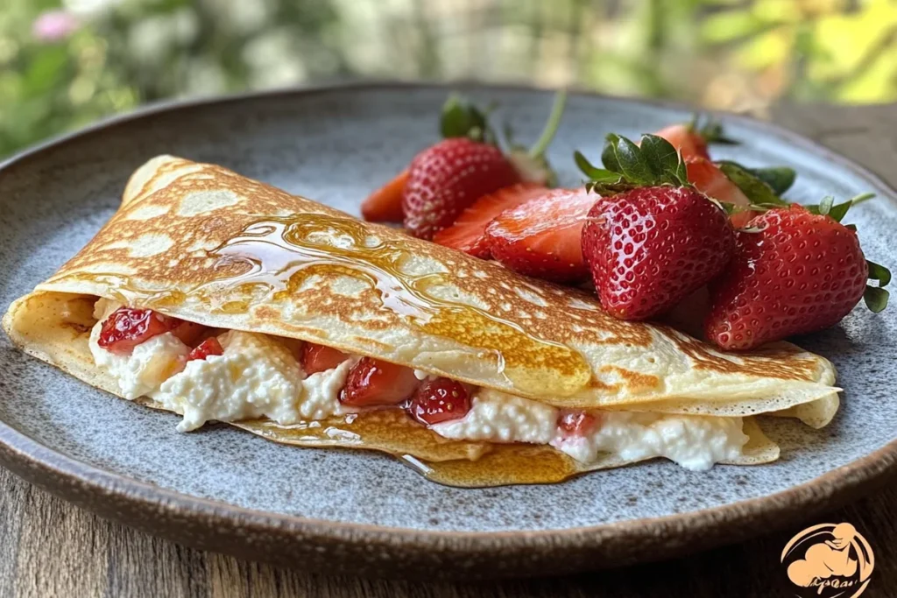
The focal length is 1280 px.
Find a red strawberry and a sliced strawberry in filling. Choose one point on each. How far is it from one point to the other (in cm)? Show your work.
Red strawberry: at (786, 278), depth ≈ 30.5 cm
Sliced strawberry in filling: at (133, 328), depth ≈ 30.9 cm
Offset across the image ≈ 15.7 cm
Depth offset = 30.9 − 30.5 = 0.4 cm
Straight-line distance = √(offset across the image² + depth offset²) = √(15.7² + 0.4²) = 15.7 cm
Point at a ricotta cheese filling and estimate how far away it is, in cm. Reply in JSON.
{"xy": [318, 398], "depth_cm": 30.2}
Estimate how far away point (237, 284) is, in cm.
30.2
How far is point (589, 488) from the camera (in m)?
0.282
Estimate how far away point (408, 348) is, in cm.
29.4
